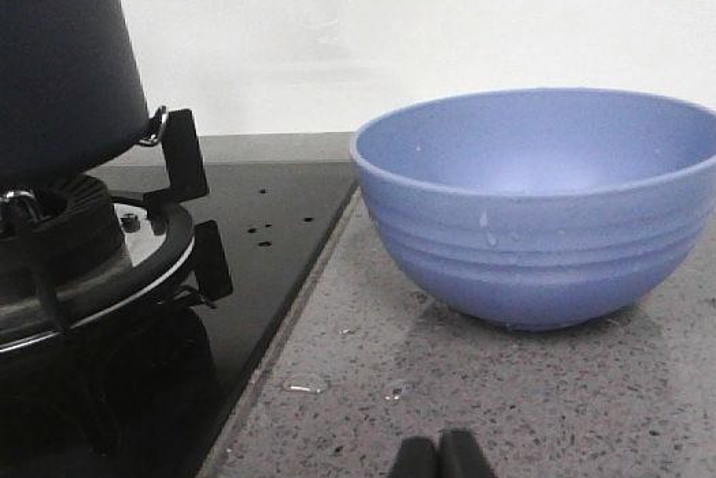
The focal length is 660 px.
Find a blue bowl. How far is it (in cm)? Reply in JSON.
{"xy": [546, 206], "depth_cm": 20.2}
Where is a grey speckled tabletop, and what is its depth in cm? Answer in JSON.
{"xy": [654, 452], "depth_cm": 20.8}
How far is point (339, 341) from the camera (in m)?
0.275
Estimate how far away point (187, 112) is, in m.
0.364
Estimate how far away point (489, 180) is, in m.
0.340
